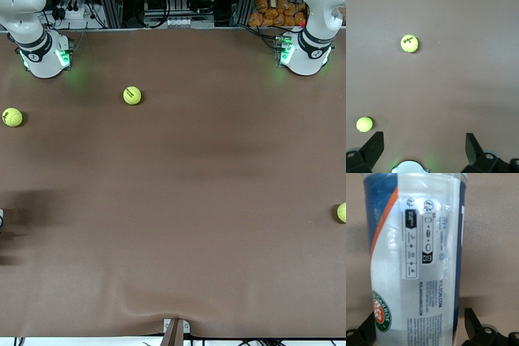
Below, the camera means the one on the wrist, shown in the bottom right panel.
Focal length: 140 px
Prompt: Can you tell how far the can seen at (418, 259) is from the camera? Answer in a sentence.
Response: The estimated depth of the can seen at (418, 259) from the camera is 8.4cm.

Prompt: Farther one, the spot at pixel (443, 308) or the spot at pixel (476, 189)? Answer in a sentence.
Response: Comparing the spot at pixel (443, 308) with the spot at pixel (476, 189), the object at greater depth is the spot at pixel (476, 189).

Prompt: Tell me by how much the spot at pixel (369, 270) is farther from the camera than the spot at pixel (384, 193). Answer in a sentence.
Response: The front-to-back separation from the spot at pixel (384, 193) back to the spot at pixel (369, 270) is 8.0cm.

Prompt: Which one's further back, the spot at pixel (500, 258) or the spot at pixel (427, 303)? Answer in a sentence.
Response: When the spot at pixel (500, 258) and the spot at pixel (427, 303) are compared by camera distance, the farther is the spot at pixel (500, 258).

Prompt: In three-dimensional space, how far apart are the spot at pixel (369, 270) and the can seen at (418, 259)? Answer in a sentence.
Response: The vector from the spot at pixel (369, 270) to the can seen at (418, 259) has a length of 9.8cm.

Prompt: The spot at pixel (424, 318) — depth? Answer in a sentence.
Response: Looking through the camera, the spot at pixel (424, 318) is about 9.2cm away.

